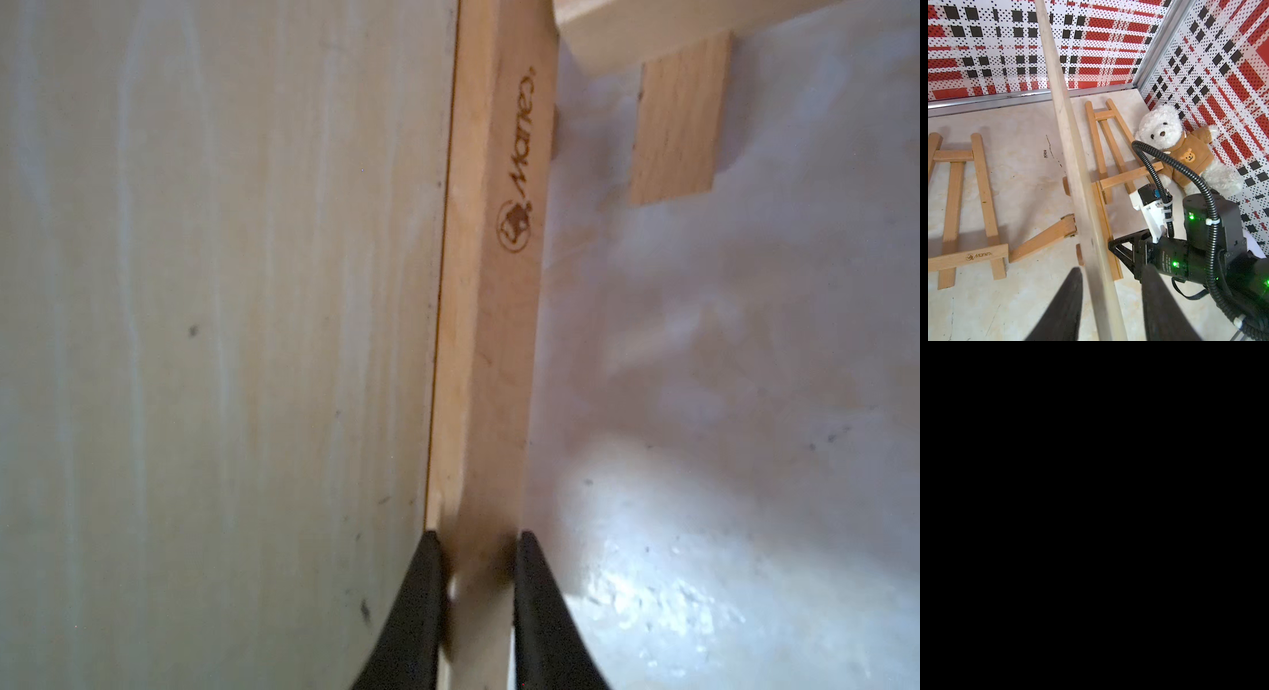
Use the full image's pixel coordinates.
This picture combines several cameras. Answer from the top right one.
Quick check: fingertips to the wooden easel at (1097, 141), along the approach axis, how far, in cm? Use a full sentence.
Projected onto the approach axis, the distance from the fingertips to the wooden easel at (1097, 141) comes to 42.0 cm.
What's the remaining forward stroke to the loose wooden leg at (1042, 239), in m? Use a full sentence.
Only counting the approach direction, the loose wooden leg at (1042, 239) is forward of the fingertip plane by 0.187 m.
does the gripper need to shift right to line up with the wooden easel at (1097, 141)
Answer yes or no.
no
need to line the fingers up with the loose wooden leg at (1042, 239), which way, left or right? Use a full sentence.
To grasp the loose wooden leg at (1042, 239), the jaws have to slide left.
